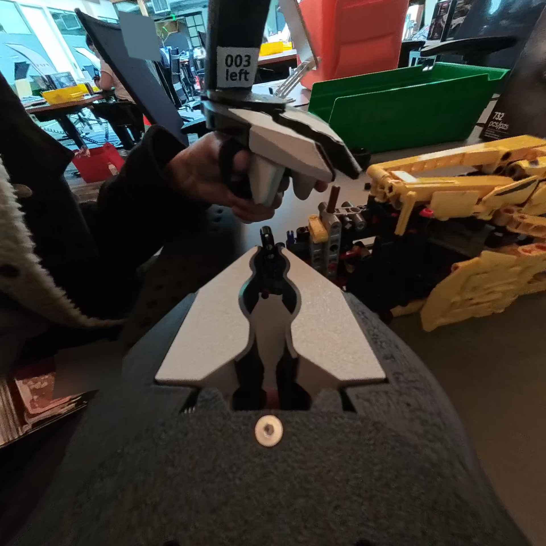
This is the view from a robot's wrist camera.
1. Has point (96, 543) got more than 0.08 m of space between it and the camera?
no
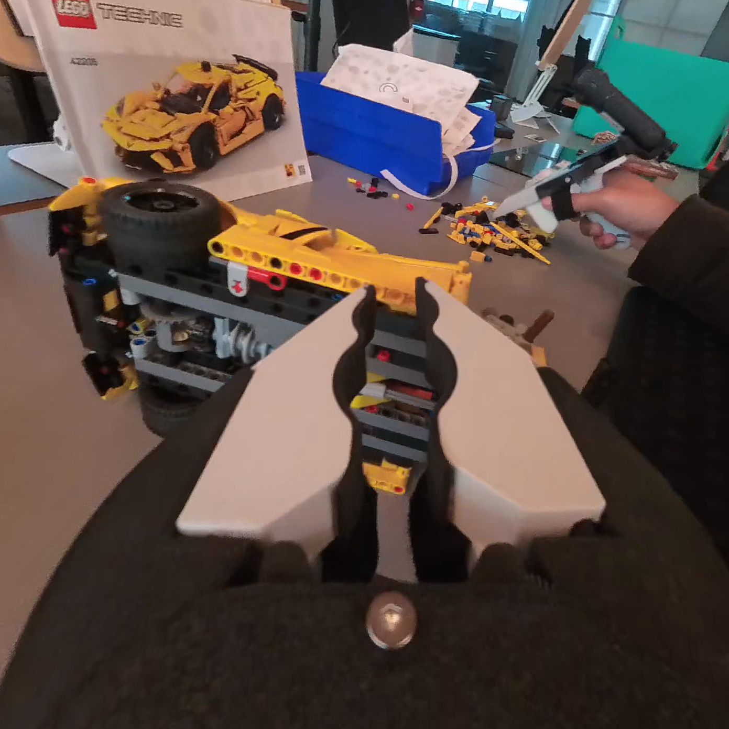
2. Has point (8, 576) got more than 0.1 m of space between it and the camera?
yes
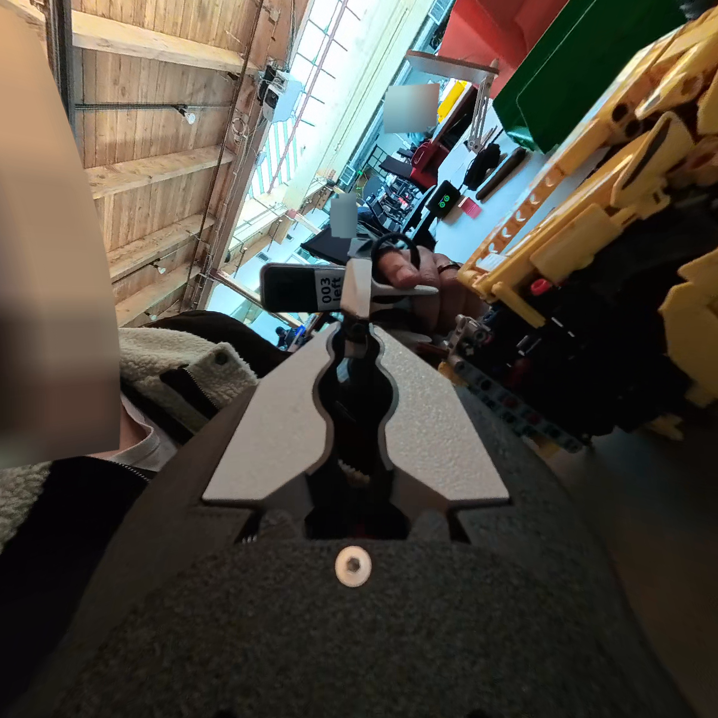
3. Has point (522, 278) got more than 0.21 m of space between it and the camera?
no
